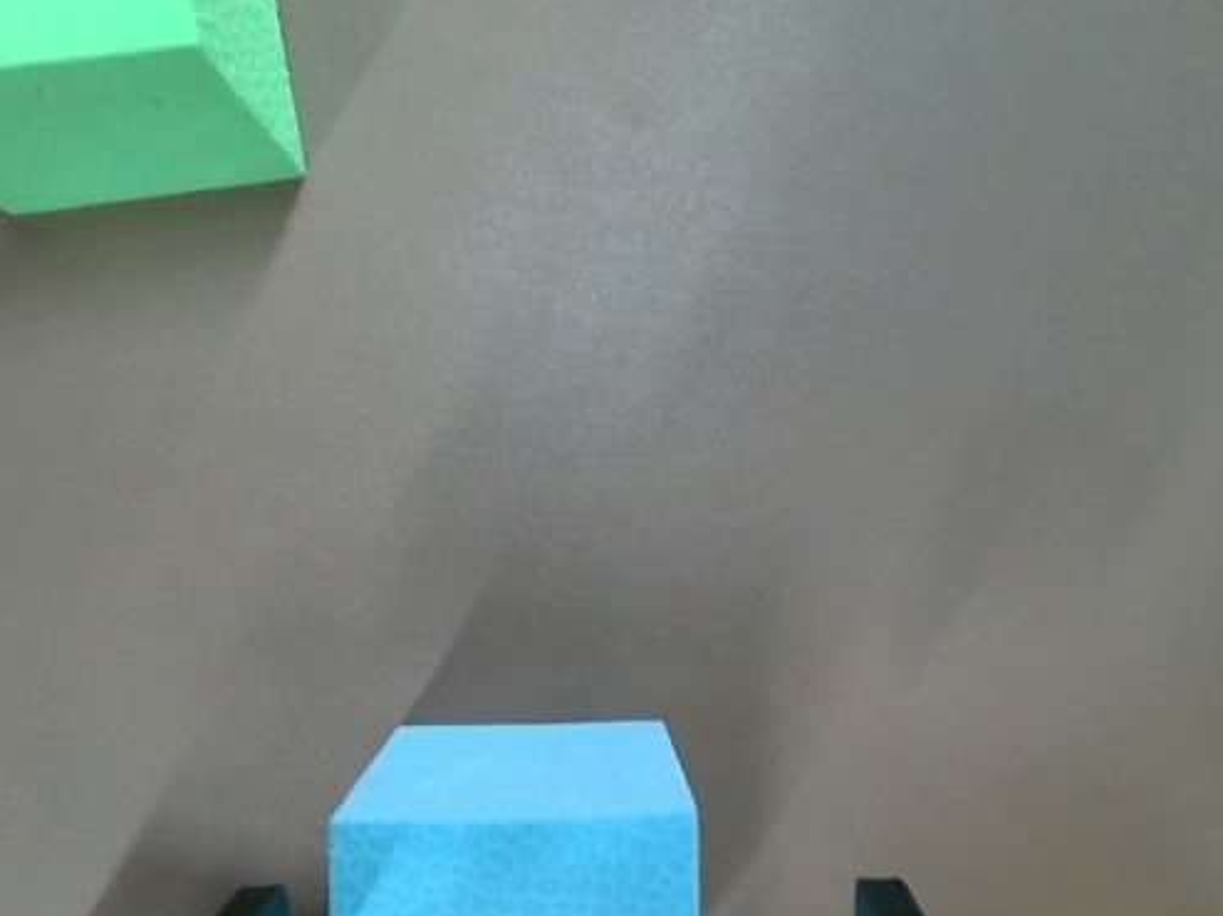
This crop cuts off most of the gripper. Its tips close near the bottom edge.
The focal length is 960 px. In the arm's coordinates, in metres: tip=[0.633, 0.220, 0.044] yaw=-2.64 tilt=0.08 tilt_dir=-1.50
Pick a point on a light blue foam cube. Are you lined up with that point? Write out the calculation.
Light blue foam cube: pixel (513, 862)
Spot straight below the gripper: (574, 899)
Offset right in the picture ≈ -0.009 m
Offset up in the picture ≈ 0.010 m
Picture right, in the arm's axes = (cos(yaw), sin(yaw)) = (cos(-2.64), sin(-2.64)) = (-0.877, -0.481)
Picture up, in the arm's axes = (-sin(yaw), cos(yaw)) = (0.481, -0.877)
Move = offset right * picture right + offset up * picture up = -0.009 * (-0.877, -0.481) + 0.010 * (0.481, -0.877) = (0.013, -0.004) m
Target = tip + move = (0.633, 0.220) + (0.013, -0.004) = (0.646, 0.216) m
Distance to move = sqrt(0.013^2 + (-0.004)^2) = 0.014 m
Lined up (within 0.02 m)? 0.014 < 0.02, so yes
